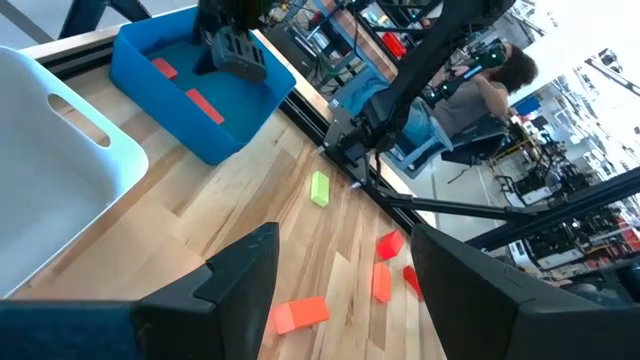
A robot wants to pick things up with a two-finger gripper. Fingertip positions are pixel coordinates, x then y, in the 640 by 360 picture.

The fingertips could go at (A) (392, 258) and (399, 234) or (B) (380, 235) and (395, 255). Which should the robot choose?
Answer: B

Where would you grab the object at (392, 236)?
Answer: [[387, 230], [387, 263]]

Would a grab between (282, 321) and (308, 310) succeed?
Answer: No

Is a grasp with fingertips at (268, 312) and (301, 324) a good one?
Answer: No

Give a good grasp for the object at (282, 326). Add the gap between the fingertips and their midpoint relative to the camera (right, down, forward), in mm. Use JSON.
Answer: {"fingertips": [[291, 295], [302, 338]], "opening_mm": 51, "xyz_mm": [-31, 163, 395]}

